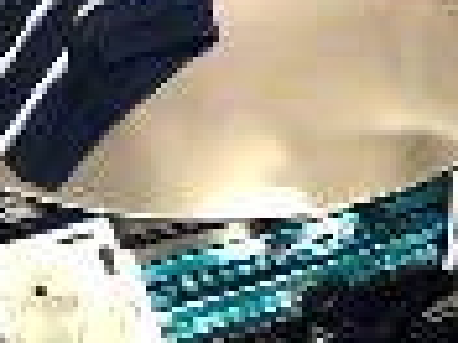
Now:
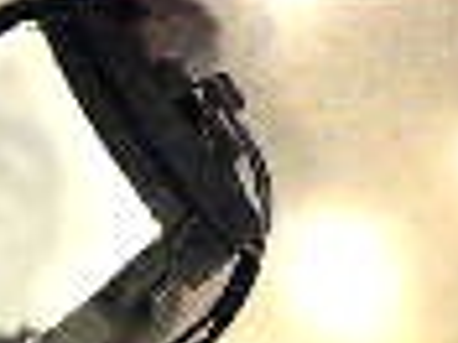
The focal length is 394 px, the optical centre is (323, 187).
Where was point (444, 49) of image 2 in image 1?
out of view
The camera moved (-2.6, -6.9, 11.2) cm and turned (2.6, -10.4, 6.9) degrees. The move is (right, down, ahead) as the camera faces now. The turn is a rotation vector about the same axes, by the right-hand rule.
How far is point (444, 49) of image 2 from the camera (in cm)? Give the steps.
Match in image 1: out of view, so can't triangulate
Depth ≈ 11.6 cm
